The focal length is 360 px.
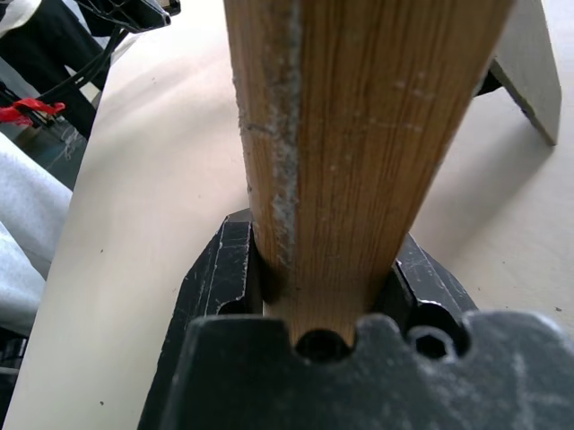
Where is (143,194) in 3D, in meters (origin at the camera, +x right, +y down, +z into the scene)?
(-0.088, -0.013, 0.222)

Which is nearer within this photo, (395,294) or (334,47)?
(334,47)

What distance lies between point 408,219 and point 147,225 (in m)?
0.17

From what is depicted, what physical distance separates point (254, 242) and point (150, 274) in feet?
0.37

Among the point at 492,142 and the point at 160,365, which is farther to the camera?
the point at 492,142

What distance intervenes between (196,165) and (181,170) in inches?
0.42

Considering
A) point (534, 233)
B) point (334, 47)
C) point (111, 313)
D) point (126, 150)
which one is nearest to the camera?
point (334, 47)

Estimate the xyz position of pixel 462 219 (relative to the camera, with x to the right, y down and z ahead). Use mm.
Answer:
(64, 2, 125)

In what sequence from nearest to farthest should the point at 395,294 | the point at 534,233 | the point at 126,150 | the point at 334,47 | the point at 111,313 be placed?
1. the point at 334,47
2. the point at 395,294
3. the point at 534,233
4. the point at 111,313
5. the point at 126,150

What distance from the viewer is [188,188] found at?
205 mm

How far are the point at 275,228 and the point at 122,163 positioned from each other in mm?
236

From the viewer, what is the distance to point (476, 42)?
0.164ft

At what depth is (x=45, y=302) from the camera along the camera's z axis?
197 millimetres

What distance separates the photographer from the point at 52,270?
21.7cm

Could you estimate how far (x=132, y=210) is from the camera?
0.22 meters

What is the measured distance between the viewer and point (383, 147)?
6.1 centimetres

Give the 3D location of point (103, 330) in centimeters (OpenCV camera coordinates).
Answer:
(-8.3, 5.4, 16.3)

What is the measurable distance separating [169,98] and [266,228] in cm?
27.7

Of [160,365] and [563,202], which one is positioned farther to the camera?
[563,202]

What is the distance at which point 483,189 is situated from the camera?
0.13 meters

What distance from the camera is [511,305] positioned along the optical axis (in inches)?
3.98

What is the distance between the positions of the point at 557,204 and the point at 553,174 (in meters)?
0.01

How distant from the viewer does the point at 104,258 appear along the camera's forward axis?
0.651ft
